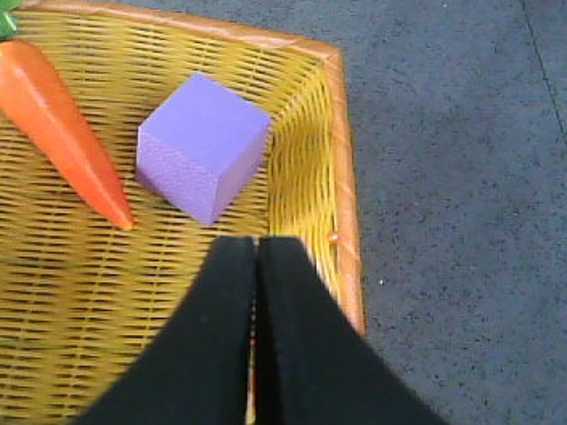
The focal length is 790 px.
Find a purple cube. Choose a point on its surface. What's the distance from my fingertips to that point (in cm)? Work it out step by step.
Where the fingertips would meet: at (275, 318), depth ≈ 11.7 cm
Purple cube: at (204, 137), depth ≈ 47.8 cm
Forward = object depth - fingertip depth = 47.8 - 11.7 = 36.1 cm
Right of the fingertips ≈ -3.3 cm
Down from the fingertips ≈ -1.0 cm
Straight-line distance = √(forward² + right² + down²) = √(36.1² + (-3.3)² + (-1.0)²) = 36.3 cm
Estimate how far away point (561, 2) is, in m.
0.755
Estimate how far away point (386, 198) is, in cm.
56.7
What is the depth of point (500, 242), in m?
0.564
